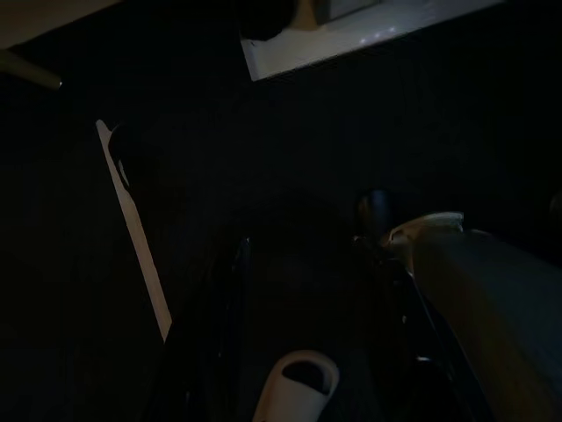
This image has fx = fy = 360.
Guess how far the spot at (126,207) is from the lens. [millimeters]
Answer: Looks like 658 mm.
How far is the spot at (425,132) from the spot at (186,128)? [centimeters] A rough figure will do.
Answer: Looks like 41 cm.
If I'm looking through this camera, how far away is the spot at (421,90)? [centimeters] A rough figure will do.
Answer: It's about 57 cm away.
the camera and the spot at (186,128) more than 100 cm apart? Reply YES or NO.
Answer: NO
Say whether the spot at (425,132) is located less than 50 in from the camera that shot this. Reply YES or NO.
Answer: YES
